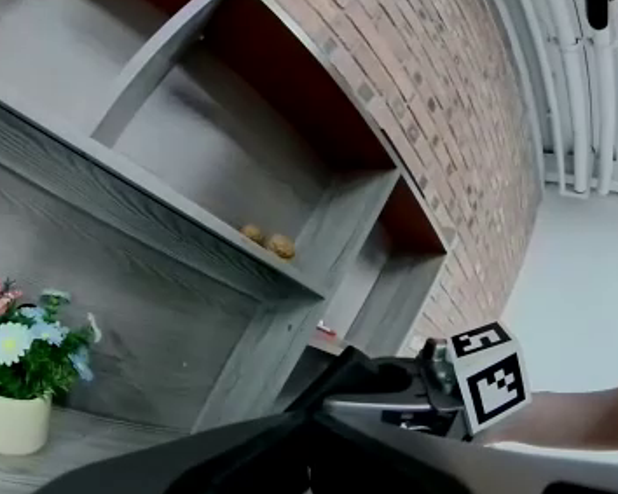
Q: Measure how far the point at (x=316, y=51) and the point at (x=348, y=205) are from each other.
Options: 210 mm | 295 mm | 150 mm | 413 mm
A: 210 mm
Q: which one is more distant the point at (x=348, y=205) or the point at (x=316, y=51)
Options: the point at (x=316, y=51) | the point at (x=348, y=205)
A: the point at (x=348, y=205)
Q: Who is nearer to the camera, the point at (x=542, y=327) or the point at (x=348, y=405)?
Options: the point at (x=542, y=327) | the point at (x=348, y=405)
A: the point at (x=348, y=405)
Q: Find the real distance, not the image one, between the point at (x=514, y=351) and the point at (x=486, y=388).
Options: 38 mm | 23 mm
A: 38 mm
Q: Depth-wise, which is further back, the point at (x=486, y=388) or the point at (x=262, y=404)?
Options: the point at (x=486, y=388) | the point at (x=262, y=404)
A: the point at (x=262, y=404)
